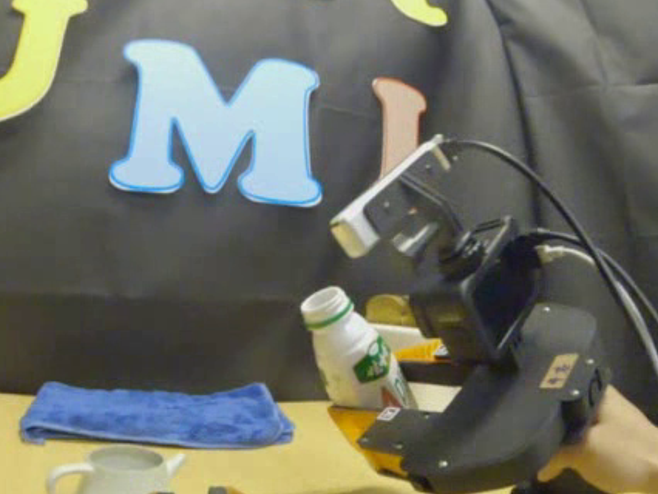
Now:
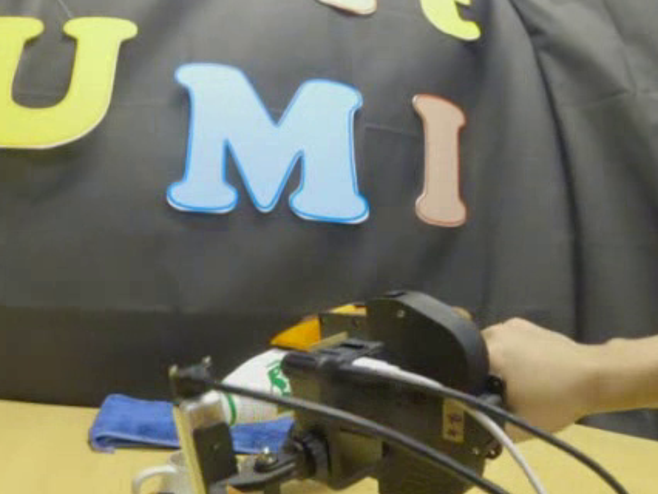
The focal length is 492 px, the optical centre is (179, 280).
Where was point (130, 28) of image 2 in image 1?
[81, 4]
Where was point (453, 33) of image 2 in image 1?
[419, 18]
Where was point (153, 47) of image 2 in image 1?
[104, 23]
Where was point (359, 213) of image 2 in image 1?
[311, 196]
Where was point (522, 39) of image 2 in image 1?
[491, 28]
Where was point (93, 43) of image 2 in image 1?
[41, 19]
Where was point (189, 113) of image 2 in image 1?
[136, 90]
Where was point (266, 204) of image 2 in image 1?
[213, 185]
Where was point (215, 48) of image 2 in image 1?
[168, 26]
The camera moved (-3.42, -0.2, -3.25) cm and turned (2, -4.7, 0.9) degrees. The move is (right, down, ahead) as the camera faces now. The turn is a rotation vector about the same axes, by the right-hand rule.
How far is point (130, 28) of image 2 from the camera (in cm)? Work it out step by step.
In image 1: (81, 4)
Lens distortion: too large to triangulate
Estimated depth ~ 87.9 cm
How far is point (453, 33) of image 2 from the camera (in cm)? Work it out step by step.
In image 1: (419, 18)
Lens distortion: too large to triangulate
Estimated depth ~ 101.5 cm
